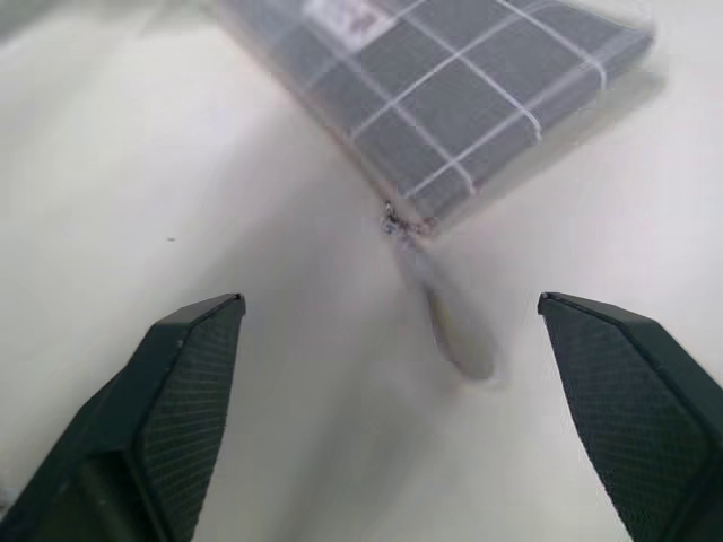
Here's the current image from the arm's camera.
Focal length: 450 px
What depth does the camera see the spot at 404,463 at?
(A) 134 mm (B) 78 mm
=> (A) 134 mm
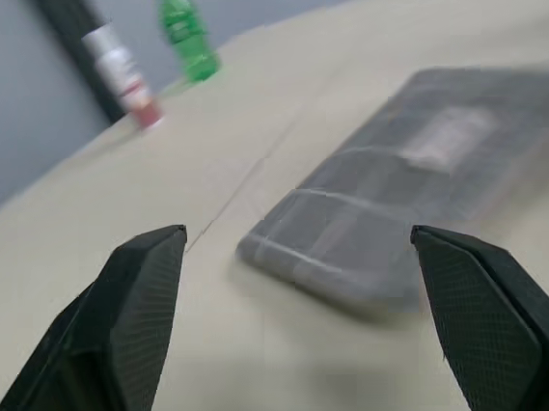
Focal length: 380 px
What depth does the camera see the spot at 471,165 at?
(A) 199 mm (B) 337 mm
=> (A) 199 mm
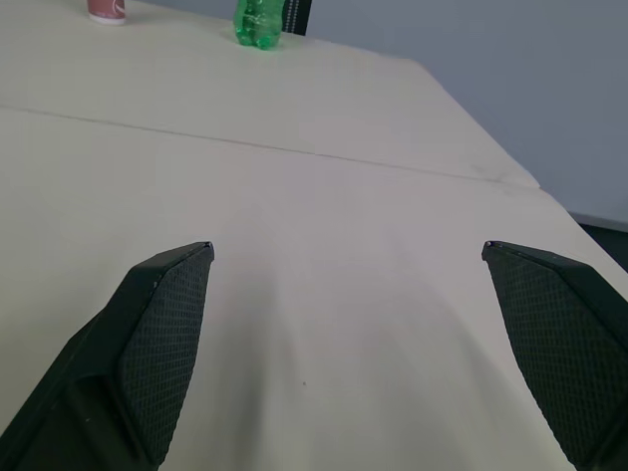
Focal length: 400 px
What depth does the camera see the spot at 253,149 at?
(A) 304 mm (B) 174 mm (C) 99 mm
=> (A) 304 mm
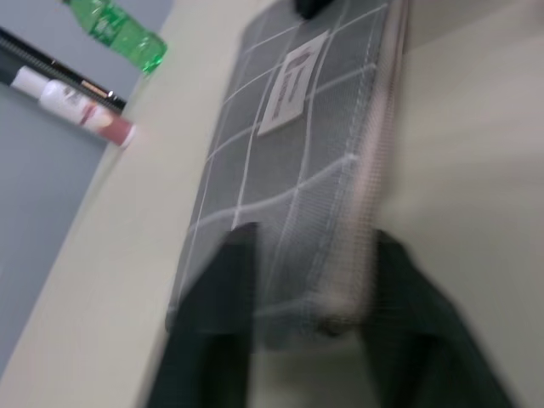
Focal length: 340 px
What depth does the camera see the spot at 463,248 at?
(A) 88 mm (B) 280 mm (C) 157 mm
=> (A) 88 mm
